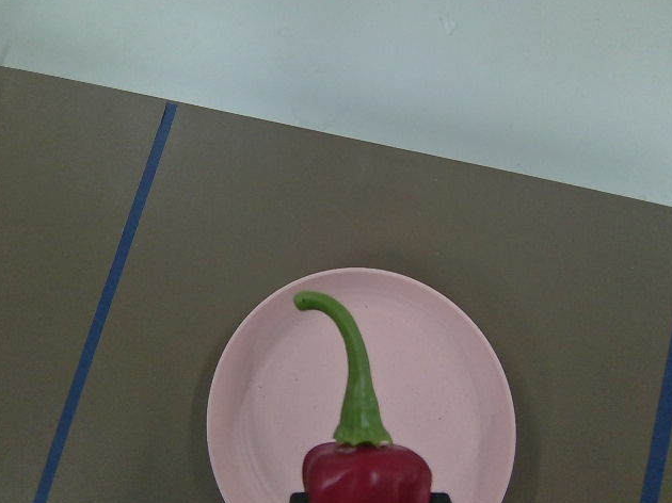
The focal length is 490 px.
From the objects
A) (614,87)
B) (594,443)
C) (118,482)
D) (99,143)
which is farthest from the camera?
(614,87)

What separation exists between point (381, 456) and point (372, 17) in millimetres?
474

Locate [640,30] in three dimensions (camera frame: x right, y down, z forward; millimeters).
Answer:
(285, -208, 462)

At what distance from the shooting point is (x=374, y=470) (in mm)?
131

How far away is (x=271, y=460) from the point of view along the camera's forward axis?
0.34 meters

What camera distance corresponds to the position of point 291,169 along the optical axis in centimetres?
38.4

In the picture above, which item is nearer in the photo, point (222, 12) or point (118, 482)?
point (118, 482)

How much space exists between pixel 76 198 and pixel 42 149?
0.189 feet

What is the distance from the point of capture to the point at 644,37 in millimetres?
460

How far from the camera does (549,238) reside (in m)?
0.35

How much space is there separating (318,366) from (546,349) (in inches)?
6.17

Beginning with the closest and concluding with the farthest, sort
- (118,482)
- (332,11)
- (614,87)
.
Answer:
(118,482)
(614,87)
(332,11)

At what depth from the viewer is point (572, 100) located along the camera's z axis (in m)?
0.46

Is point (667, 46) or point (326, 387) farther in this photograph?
point (667, 46)

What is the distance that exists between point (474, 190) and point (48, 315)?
346mm

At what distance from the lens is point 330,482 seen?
131 millimetres

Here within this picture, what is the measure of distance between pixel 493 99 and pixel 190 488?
1.381 feet

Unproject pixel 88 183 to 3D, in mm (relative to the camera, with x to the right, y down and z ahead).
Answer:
(-205, -56, 409)

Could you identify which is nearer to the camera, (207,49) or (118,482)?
(118,482)

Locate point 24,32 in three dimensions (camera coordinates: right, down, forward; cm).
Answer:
(-35.7, -25.1, 56.2)

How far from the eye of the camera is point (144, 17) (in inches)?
21.40

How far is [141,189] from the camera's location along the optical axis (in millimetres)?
402

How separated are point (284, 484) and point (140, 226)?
22.5 cm
